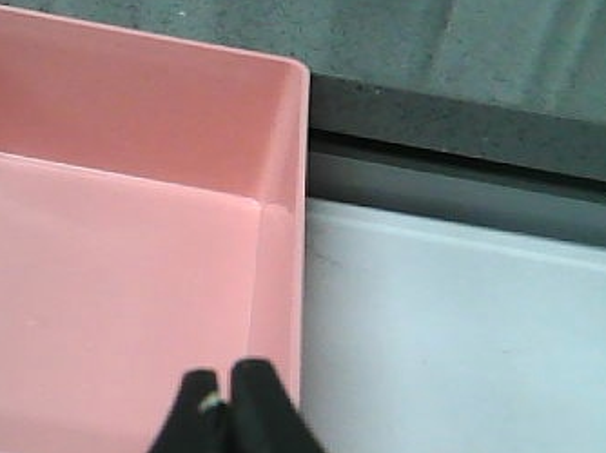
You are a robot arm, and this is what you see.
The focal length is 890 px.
Q1. What's the z-distance of the spot at pixel x=456, y=238 from the camera (mm)?
A1. 602 millimetres

Q2. I'd like the distance from the camera to the spot at pixel x=467, y=290. (in mm)
A2. 558 millimetres

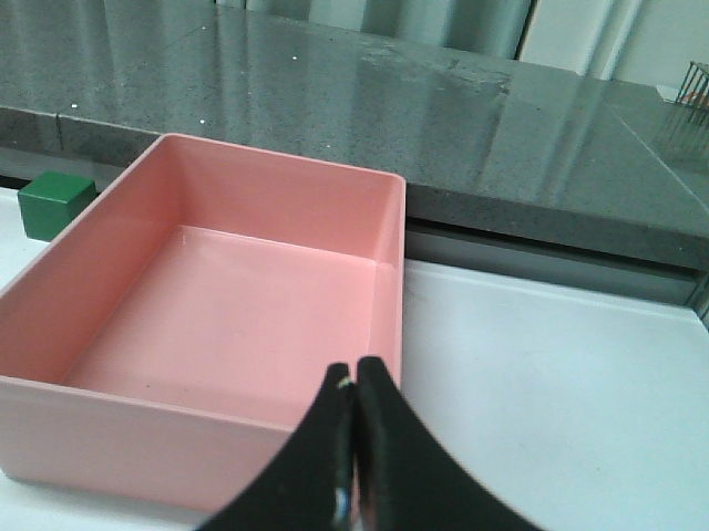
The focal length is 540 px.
Q3. What's the z-distance of the spot at pixel x=492, y=349 from the camera (mm)?
A3. 501 millimetres

Q4. I'd like the distance from the camera to the spot at pixel x=462, y=260. (in mm)
A4. 602 millimetres

